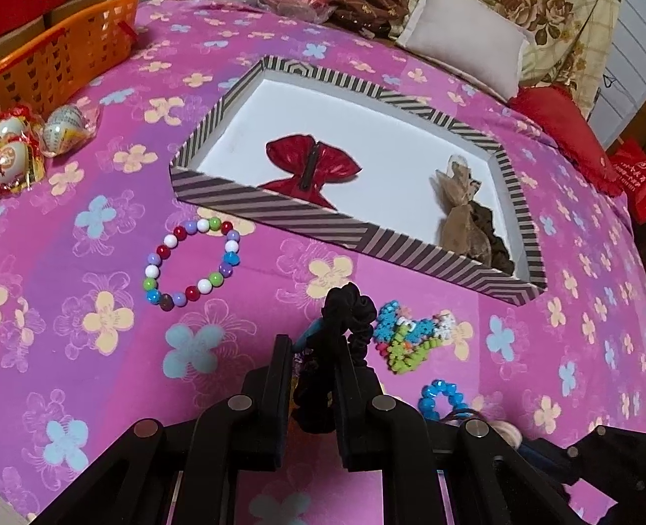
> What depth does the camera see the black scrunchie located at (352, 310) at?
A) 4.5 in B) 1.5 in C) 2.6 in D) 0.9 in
A)
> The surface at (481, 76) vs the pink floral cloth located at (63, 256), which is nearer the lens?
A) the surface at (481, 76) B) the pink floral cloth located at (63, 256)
B)
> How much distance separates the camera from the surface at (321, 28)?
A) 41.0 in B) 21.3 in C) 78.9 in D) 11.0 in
B)
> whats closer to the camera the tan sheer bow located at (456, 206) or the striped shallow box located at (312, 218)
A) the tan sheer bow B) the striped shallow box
B)
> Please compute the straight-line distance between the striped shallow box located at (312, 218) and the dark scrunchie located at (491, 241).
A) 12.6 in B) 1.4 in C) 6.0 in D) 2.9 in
C)
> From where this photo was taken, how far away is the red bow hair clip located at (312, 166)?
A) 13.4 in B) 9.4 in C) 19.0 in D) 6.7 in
B)
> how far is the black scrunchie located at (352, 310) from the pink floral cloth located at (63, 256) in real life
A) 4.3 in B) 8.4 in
B)
